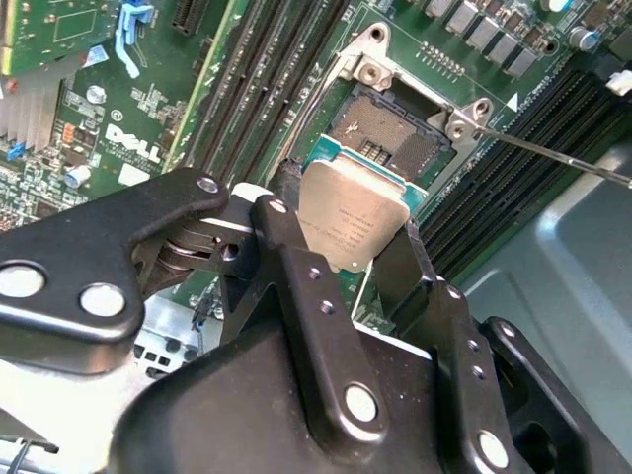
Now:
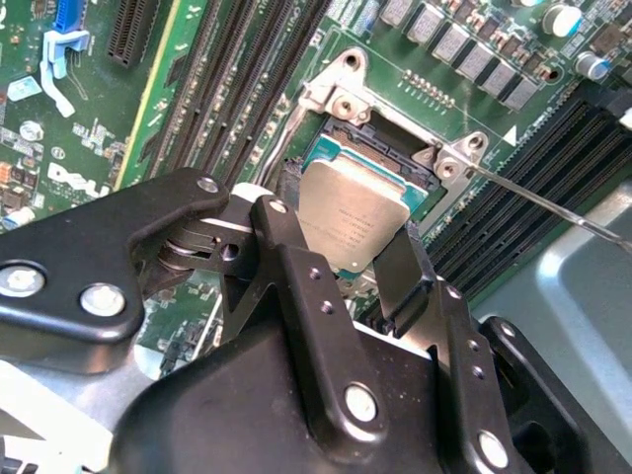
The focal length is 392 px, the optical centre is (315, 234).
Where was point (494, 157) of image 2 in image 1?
[498, 121]
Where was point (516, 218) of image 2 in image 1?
[518, 178]
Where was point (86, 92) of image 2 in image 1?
[146, 59]
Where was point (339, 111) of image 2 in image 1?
[365, 77]
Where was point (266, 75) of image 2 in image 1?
[302, 46]
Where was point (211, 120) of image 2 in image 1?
[253, 86]
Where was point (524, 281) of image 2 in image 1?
[525, 240]
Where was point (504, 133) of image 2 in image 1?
[507, 100]
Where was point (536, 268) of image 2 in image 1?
[536, 226]
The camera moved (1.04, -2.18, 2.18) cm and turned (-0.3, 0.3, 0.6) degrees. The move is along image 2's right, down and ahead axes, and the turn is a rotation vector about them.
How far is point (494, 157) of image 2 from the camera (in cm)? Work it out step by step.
Same point in image 1: (498, 121)
Lens distortion: small
Corrected for the turn = (498, 121) rotated by (0.3, -0.3, -0.6) degrees = (495, 117)
Parallax in y = 117 − 157 = -40 px
Pixels from centre = 117 − 234 = -117 px
Depth = (focal length × move down − pixels from centre × move ahead) ÷ parallax = (392 × (-2.18) − (-117) × 2.18) ÷ (-40) = (-854.56 − (-255.06)) ÷ (-40) = -599.5 ÷ (-40) = 15.0 cm
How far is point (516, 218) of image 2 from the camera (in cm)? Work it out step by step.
Same point in image 1: (518, 178)
Lens distortion: small
Corrected for the turn = (518, 178) rotated by (0.3, -0.3, -0.6) degrees = (515, 174)
Parallax in y = 174 − 218 = -44 px
Pixels from centre = 174 − 234 = -60 px
Depth = (focal length × move down − pixels from centre × move ahead) ÷ parallax = (392 × (-2.18) − (-60) × 2.18) ÷ (-44) = (-854.56 − (-130.8)) ÷ (-44) = -723.76 ÷ (-44) = 16.4 cm
